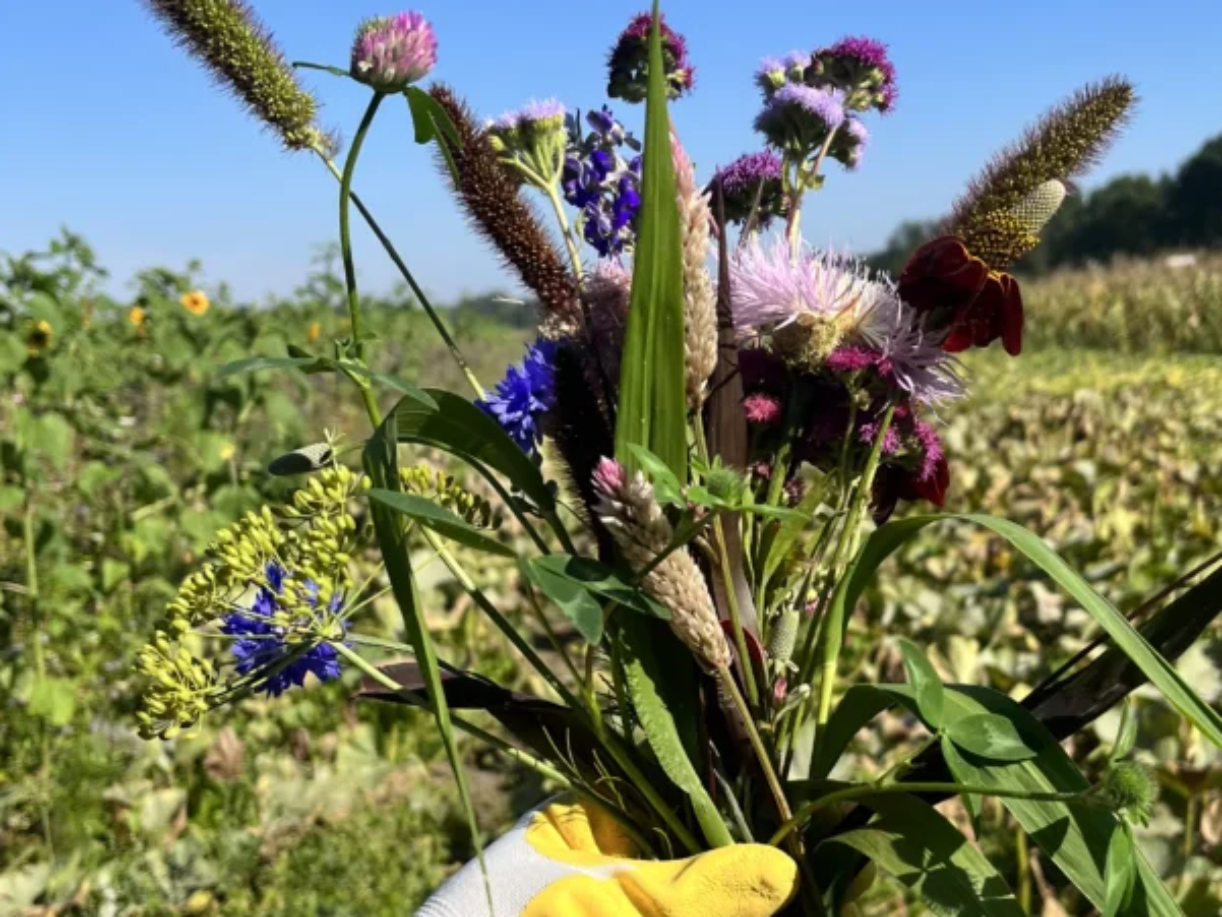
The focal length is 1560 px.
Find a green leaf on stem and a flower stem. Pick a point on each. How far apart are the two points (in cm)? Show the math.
Green leaf on stem: pixel (1135, 903), depth ≈ 40.7 cm
Flower stem: pixel (350, 253), depth ≈ 40.7 cm
Gap in the image plane ≈ 26.6 cm
Depth gap = 40.7 − 40.7 = 0.0 cm
Distance = √(gap in the image plane² + depth gap²) = √(26.6² + 0.0²) = 26.6 cm
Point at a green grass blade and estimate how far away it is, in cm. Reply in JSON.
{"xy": [657, 291], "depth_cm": 37.1}
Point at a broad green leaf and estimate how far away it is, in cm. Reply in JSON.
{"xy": [1164, 680], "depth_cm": 36.8}
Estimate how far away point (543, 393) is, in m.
0.43
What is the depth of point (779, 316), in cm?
43.5
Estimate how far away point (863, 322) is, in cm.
43.7
